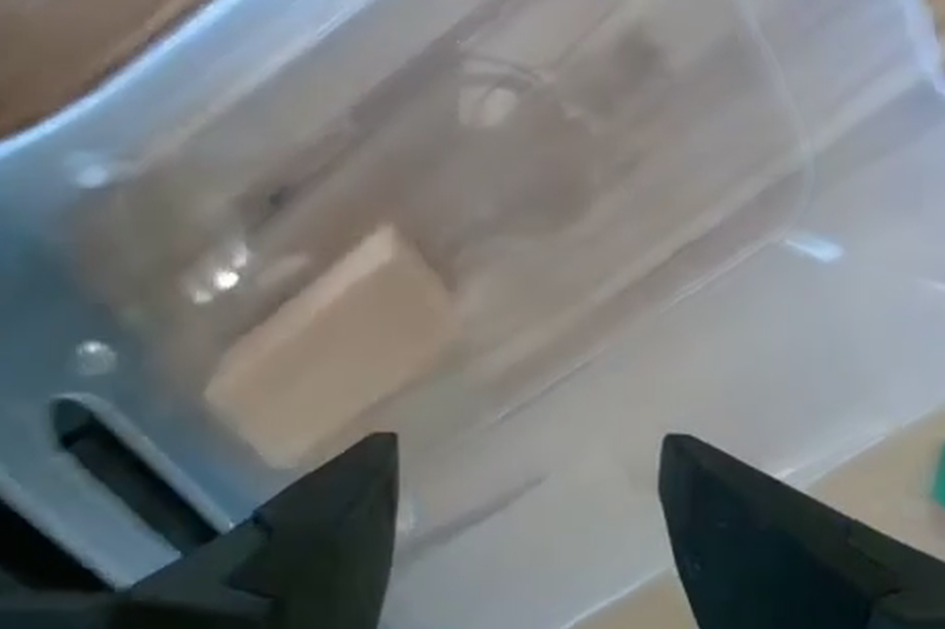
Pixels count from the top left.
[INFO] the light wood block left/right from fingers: 4.8 cm to the left
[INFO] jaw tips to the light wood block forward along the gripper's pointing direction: 5.9 cm
